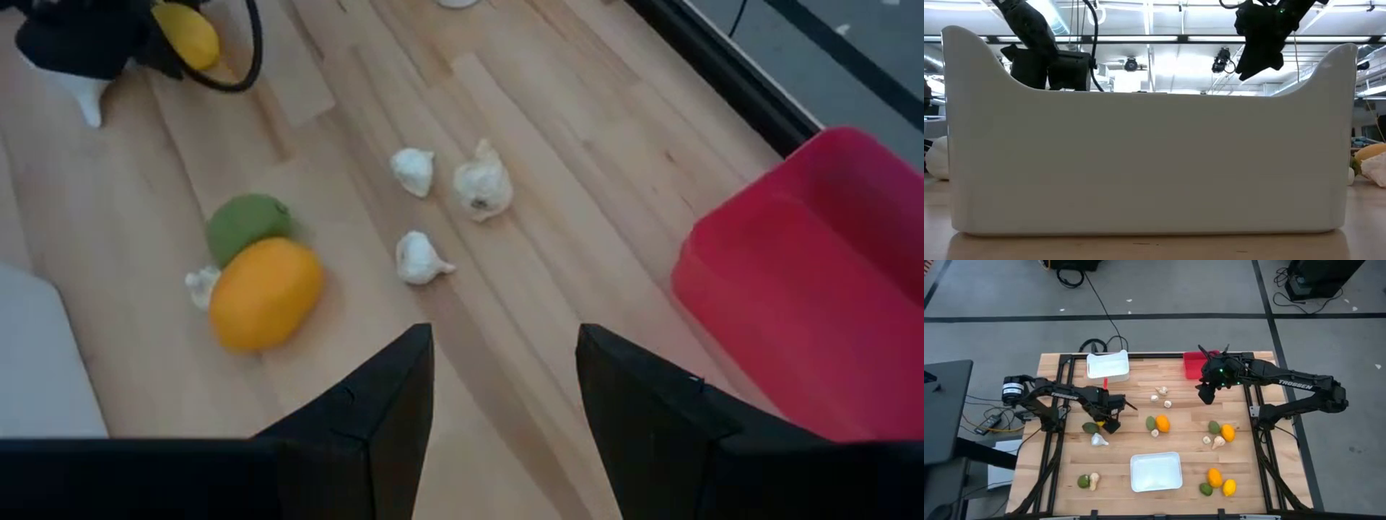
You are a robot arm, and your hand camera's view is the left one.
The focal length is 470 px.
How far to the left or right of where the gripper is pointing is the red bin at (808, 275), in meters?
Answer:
Right: 0.210 m.
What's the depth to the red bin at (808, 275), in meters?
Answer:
0.300 m.
